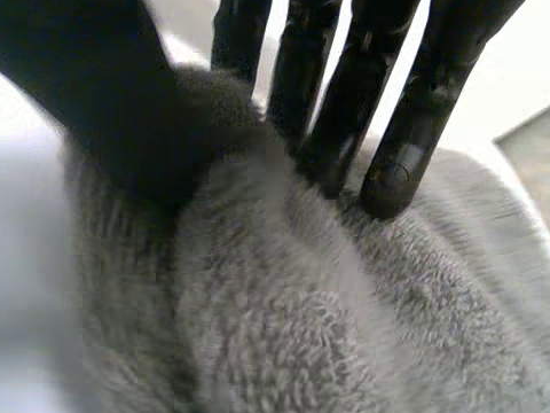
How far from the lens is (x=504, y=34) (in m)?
0.688

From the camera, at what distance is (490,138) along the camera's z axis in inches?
32.88

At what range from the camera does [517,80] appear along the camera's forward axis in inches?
29.57

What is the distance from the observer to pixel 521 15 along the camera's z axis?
2.195ft

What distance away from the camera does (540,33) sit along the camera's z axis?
69.3 centimetres

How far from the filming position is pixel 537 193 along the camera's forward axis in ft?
2.497

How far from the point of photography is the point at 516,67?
731 mm

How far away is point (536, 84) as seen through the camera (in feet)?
2.488

